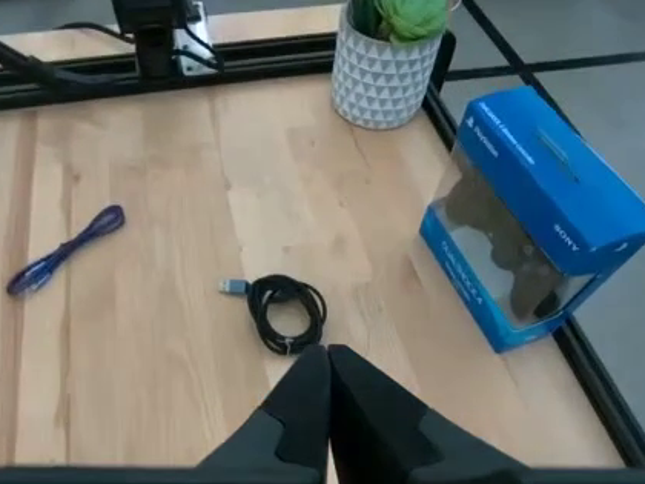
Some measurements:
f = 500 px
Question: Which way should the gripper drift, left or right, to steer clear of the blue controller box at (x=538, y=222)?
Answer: left

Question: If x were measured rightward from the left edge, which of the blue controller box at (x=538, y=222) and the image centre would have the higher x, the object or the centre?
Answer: the object

